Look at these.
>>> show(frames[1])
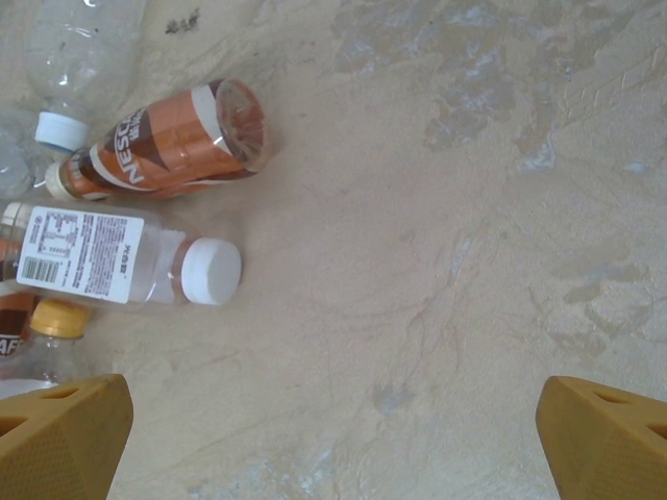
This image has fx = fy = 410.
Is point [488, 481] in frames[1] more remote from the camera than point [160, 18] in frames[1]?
no
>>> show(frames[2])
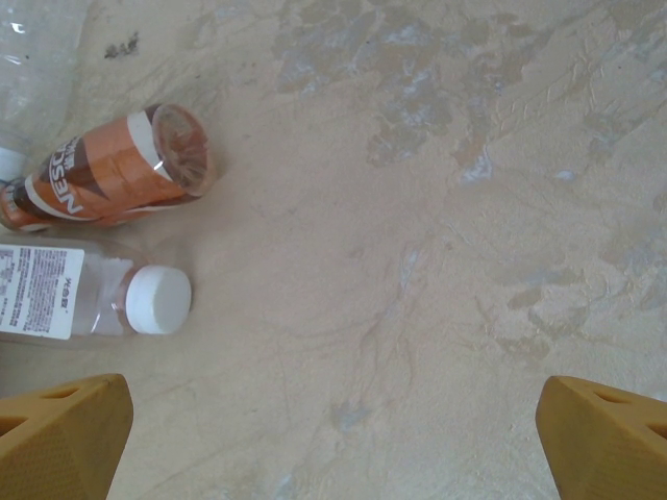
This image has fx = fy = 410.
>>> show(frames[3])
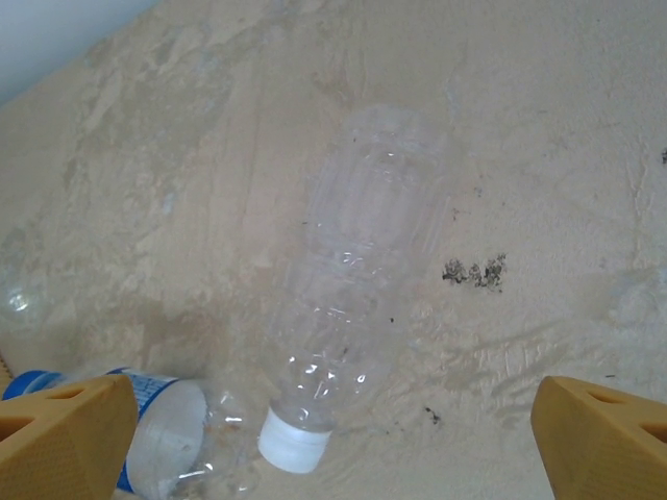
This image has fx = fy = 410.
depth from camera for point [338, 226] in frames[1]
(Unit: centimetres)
~25.8 cm
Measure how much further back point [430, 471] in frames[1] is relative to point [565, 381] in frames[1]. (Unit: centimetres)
~13.8 cm
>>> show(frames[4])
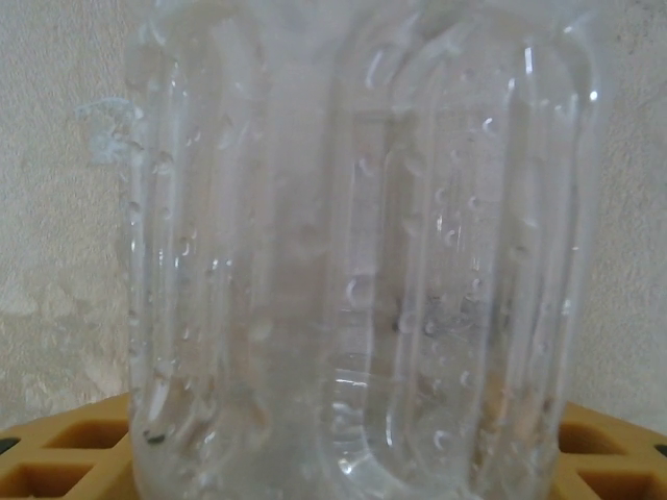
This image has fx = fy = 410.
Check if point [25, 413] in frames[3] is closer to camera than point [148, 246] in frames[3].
yes
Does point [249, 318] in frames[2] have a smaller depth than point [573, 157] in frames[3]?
no
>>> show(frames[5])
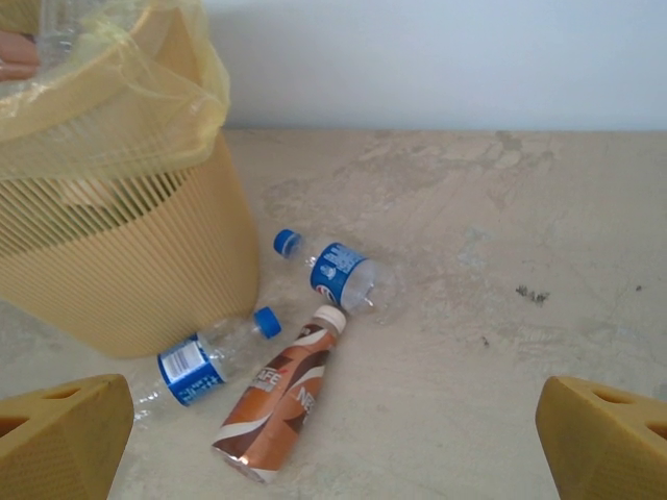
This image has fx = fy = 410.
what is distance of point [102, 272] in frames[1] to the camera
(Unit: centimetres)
~25.1 cm
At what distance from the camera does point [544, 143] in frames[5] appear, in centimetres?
~54.8 cm
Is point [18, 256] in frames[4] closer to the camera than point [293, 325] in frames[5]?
yes
